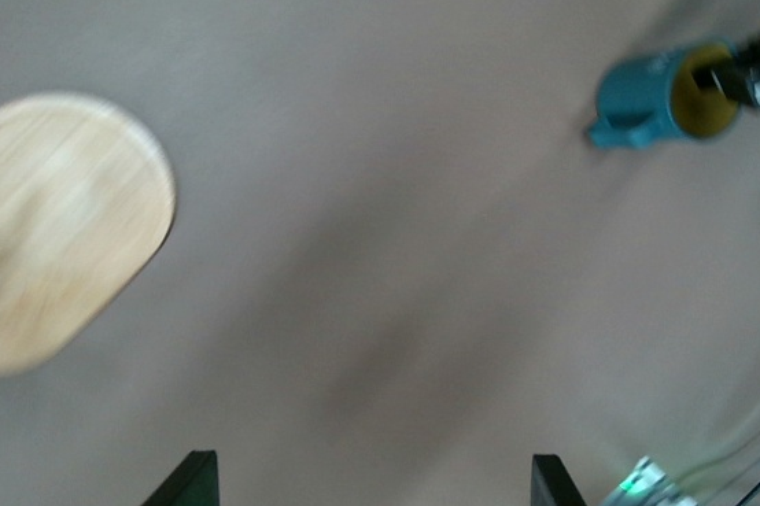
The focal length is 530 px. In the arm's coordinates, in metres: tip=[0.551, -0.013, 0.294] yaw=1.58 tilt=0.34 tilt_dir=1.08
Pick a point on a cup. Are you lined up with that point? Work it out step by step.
Cup: pixel (650, 100)
Going straight down, the gripper lands at: (292, 253)
Offset right in the picture ≈ 0.289 m
Offset up in the picture ≈ 0.118 m
Picture right, in the arm's axes = (cos(yaw), sin(yaw)) = (cos(1.58), sin(1.58)) = (-0.009, 1.000)
Picture up, in the arm's axes = (-sin(yaw), cos(yaw)) = (-1.000, -0.009)
Move = offset right * picture right + offset up * picture up = 0.289 * (-0.009, 1.000) + 0.118 * (-1.000, -0.009) = (-0.121, 0.288) m
Target = tip + move = (0.551, -0.013) + (-0.121, 0.288) = (0.430, 0.275) m
Distance to move = sqrt((-0.121)^2 + 0.288^2) = 0.312 m
Lined up (within 0.02 m)? 0.312 >= 0.02, so no
